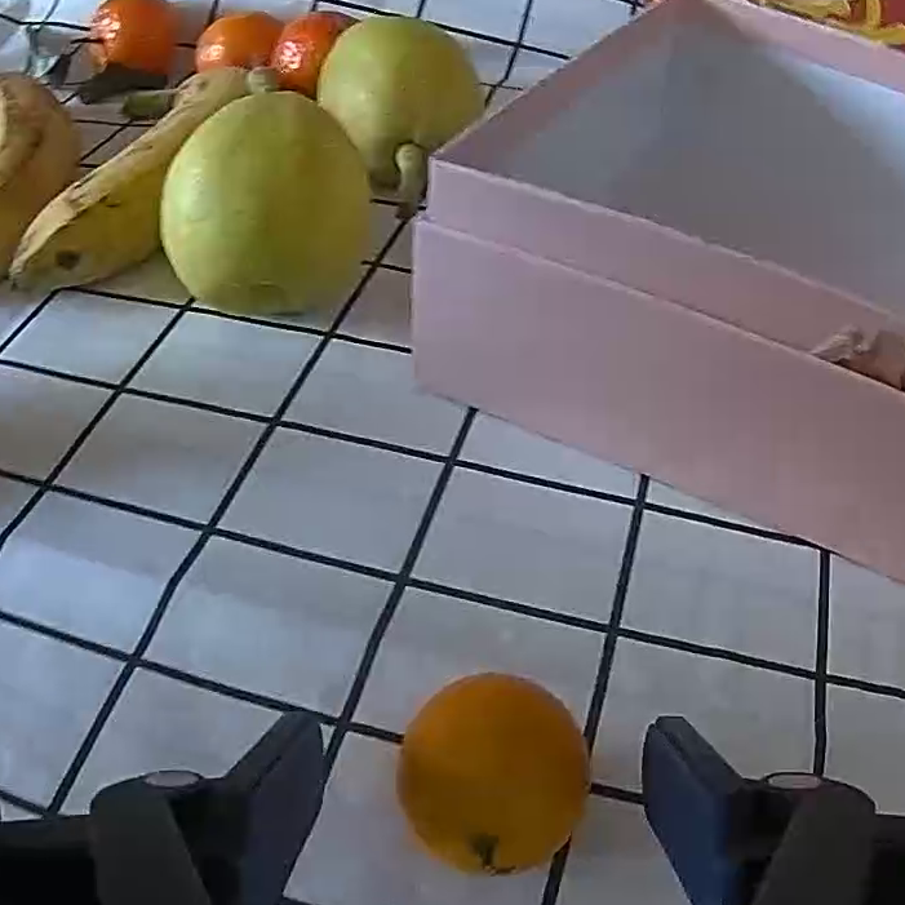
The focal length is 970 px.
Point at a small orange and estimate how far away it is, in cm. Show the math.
Position in the image: (496, 773)
Edge pixels: (493, 673), (493, 874)
Size in pixels = 874 − 673 = 201 px
Physical size ≈ 3.4 cm
Depth = focal length × physical size ÷ size in pixels = 970 × 3.4 ÷ 201 = 16.4 cm
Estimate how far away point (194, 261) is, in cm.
24.9
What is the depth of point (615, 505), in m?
0.232
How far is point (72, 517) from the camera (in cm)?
22.0
